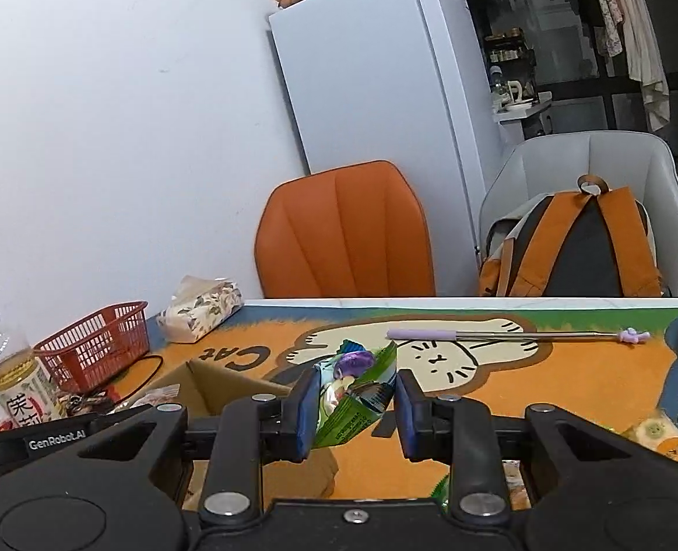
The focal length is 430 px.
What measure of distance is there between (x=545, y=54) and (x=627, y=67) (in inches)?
33.34

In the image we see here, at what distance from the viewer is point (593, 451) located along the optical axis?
7.1 centimetres

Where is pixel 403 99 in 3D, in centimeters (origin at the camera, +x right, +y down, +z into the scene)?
(17.3, -47.7, 110.6)

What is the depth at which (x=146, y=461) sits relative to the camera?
0.07 m

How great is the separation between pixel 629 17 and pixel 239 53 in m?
2.05

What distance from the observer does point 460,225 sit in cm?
117.6

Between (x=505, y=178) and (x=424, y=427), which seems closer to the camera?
(x=424, y=427)

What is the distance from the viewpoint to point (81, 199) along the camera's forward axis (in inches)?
31.34

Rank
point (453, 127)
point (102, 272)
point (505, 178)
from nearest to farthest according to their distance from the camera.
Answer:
point (102, 272), point (505, 178), point (453, 127)

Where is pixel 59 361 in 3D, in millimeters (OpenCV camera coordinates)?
(-423, 129, 552)

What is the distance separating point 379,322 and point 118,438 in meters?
0.53

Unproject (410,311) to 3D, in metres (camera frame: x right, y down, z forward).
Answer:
(0.101, 0.051, 0.607)

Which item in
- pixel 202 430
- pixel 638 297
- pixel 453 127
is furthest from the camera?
pixel 453 127

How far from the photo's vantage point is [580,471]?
60 mm

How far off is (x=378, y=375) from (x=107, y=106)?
0.97m

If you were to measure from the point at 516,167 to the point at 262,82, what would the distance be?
788 millimetres

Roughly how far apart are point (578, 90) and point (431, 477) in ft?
10.42

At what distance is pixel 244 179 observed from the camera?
1175 millimetres

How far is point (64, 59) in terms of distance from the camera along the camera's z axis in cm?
72.6

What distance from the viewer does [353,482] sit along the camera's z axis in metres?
0.33

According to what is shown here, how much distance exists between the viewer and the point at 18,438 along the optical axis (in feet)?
0.45

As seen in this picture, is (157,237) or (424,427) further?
(157,237)

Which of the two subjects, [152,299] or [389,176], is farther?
[389,176]
